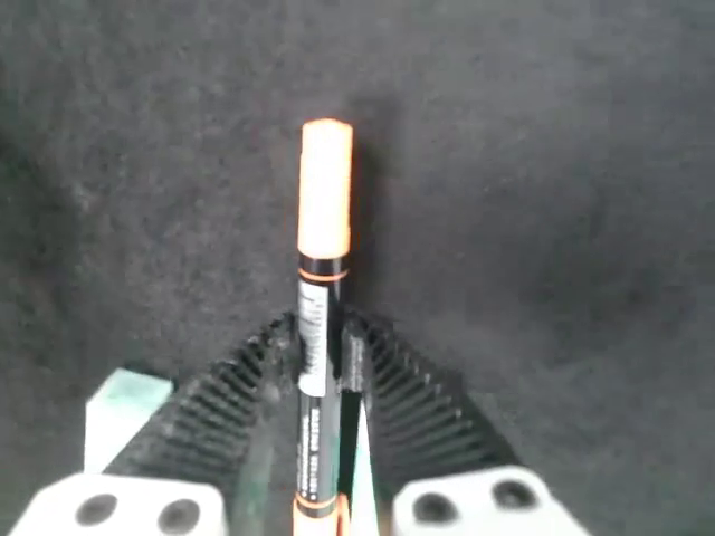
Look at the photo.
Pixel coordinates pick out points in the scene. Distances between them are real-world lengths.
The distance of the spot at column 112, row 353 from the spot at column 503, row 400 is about 4in.
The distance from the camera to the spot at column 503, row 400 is 5in.
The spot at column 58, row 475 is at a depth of 6in.
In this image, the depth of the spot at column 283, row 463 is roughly 6in.
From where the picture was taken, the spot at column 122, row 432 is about 5in away.
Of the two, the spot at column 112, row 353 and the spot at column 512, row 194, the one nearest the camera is the spot at column 512, row 194.
